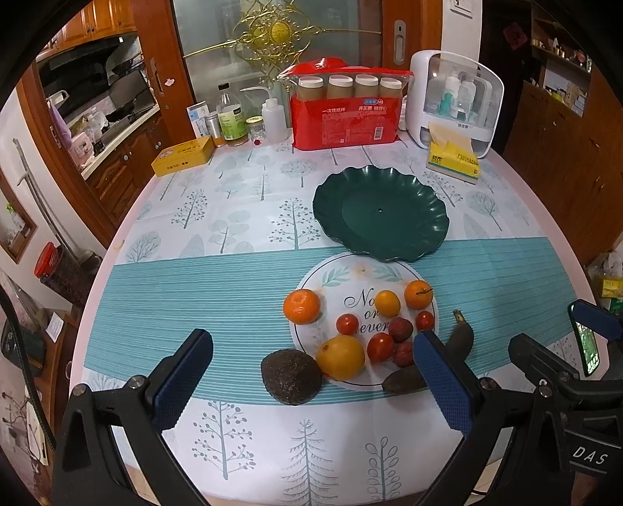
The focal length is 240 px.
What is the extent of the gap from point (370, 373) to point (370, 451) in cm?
9.9

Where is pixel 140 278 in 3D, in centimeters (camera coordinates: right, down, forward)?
(-31.7, 2.7, 36.6)

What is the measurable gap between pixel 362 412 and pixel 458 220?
1.240 ft

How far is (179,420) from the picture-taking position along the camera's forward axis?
227 mm

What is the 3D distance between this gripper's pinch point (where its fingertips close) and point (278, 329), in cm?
18.4

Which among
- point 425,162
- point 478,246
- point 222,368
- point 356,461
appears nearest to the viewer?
point 356,461

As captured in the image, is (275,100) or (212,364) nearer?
(212,364)

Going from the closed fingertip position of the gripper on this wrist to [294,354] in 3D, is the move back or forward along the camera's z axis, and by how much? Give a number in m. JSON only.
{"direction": "forward", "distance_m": 0.104}

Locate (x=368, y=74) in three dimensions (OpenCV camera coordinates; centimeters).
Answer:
(13.6, -44.4, 41.9)

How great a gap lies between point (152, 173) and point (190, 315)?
5.728 ft

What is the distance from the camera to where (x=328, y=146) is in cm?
55.9

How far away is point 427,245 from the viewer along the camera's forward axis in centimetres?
34.5

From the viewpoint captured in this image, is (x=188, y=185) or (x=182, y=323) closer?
(x=182, y=323)

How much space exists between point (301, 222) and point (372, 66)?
1.941ft

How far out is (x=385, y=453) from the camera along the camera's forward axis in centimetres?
19.9

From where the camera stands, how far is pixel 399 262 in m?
0.350

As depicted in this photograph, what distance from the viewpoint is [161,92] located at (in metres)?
0.515

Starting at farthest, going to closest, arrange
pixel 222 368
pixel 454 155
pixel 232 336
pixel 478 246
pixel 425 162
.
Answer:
pixel 425 162
pixel 454 155
pixel 478 246
pixel 232 336
pixel 222 368

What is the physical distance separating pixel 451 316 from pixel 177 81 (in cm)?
91.0

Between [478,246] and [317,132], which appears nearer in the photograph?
[478,246]

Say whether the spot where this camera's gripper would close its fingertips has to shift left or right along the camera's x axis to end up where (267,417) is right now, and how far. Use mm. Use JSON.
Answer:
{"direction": "left", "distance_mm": 49}

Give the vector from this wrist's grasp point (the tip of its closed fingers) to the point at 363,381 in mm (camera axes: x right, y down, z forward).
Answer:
(63, 104, 125)

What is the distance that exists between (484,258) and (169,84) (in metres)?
0.948

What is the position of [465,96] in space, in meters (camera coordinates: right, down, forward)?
(0.433, -0.467, 0.437)

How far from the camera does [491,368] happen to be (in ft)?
0.773

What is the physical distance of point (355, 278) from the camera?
340 millimetres

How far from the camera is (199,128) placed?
0.607 meters
